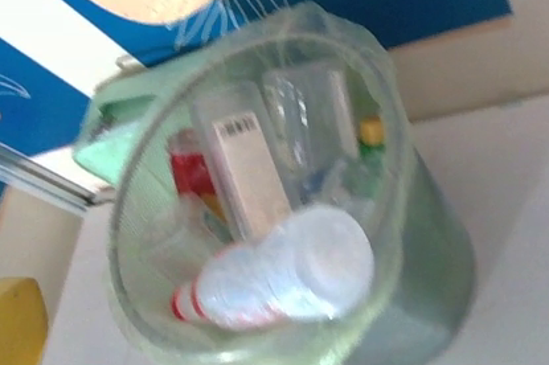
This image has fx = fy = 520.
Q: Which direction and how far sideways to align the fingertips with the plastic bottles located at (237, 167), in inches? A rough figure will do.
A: Around 2 inches to the left.
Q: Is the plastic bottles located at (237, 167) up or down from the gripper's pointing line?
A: Go down.
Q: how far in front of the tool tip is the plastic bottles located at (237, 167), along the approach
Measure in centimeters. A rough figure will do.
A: 26 centimeters.
